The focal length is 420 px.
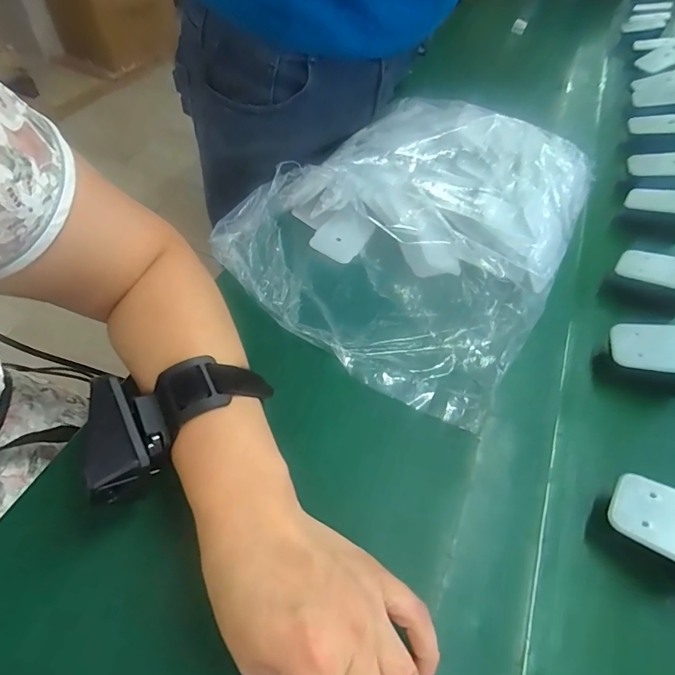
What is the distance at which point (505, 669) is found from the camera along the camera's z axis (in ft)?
0.700

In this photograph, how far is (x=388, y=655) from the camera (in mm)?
183

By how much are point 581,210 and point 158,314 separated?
1.343 ft

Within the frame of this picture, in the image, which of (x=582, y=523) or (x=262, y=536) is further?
(x=582, y=523)

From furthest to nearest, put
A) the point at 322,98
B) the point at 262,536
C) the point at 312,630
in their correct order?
the point at 322,98 > the point at 262,536 > the point at 312,630

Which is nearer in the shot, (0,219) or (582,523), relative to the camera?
(0,219)

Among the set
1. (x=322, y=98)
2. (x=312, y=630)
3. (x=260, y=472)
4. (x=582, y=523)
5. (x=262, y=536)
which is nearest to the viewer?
(x=312, y=630)

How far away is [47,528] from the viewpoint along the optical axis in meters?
0.246

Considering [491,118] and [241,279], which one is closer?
[241,279]

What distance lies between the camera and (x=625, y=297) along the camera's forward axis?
375mm

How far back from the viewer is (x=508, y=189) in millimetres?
382

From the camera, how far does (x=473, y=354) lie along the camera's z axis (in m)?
0.323

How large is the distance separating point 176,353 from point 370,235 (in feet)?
0.713

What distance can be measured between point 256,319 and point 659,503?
0.298m

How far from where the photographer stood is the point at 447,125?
15.62 inches

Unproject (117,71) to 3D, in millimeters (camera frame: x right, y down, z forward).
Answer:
(-882, -1066, 1674)

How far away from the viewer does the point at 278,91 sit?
0.412 meters

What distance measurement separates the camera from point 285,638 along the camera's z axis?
16.8 cm

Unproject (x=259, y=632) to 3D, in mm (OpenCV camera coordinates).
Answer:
(-32, 122, 173)

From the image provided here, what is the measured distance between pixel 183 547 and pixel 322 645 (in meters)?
0.112

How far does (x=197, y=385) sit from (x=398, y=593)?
147 millimetres

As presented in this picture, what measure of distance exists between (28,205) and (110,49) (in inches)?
78.09

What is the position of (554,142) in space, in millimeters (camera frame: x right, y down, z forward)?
(209, -187, 402)
